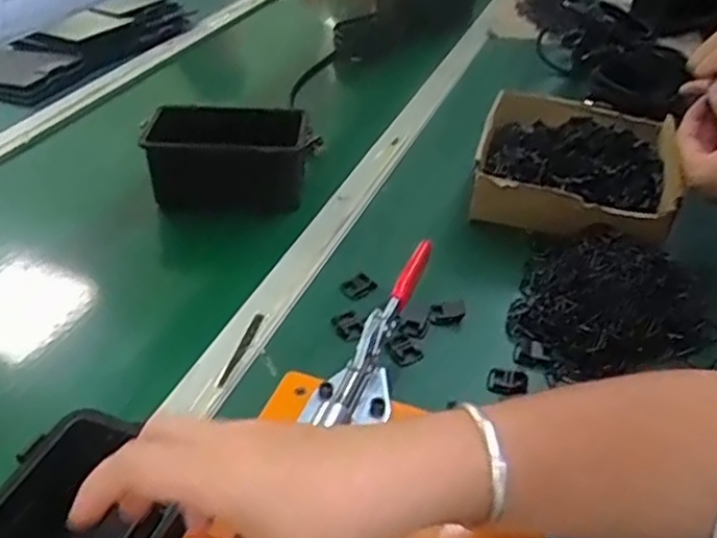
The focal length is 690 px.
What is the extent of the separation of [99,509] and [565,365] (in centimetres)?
40.0

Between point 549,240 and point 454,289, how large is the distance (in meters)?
0.122

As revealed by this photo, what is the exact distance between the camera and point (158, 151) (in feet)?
2.340

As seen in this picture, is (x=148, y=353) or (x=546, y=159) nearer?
(x=546, y=159)

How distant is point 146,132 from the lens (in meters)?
0.729

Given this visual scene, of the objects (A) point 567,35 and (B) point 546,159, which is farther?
(A) point 567,35

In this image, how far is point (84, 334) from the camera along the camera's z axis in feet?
5.784

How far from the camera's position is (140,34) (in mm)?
1043

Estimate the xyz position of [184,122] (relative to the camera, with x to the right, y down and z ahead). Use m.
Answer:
(-0.189, -0.159, 0.752)

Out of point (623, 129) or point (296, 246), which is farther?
point (623, 129)

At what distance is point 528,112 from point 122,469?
0.692m

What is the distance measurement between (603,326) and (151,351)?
138.9cm

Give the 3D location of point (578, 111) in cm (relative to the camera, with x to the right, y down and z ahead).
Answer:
(27.4, -19.7, 86.2)

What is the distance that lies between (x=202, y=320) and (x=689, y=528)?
1463 millimetres

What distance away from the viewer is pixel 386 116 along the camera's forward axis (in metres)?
1.337

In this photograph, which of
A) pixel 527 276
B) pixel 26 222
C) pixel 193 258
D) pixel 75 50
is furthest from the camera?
pixel 26 222

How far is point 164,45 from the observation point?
1.043 m

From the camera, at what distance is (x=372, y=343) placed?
430 millimetres

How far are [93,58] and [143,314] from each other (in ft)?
2.850

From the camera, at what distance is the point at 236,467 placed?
0.901 ft

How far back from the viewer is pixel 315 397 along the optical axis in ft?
1.406

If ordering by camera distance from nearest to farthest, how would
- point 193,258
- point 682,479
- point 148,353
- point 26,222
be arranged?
1. point 682,479
2. point 193,258
3. point 26,222
4. point 148,353

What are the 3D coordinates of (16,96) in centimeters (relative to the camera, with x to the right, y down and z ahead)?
(-44.6, -22.4, 90.1)
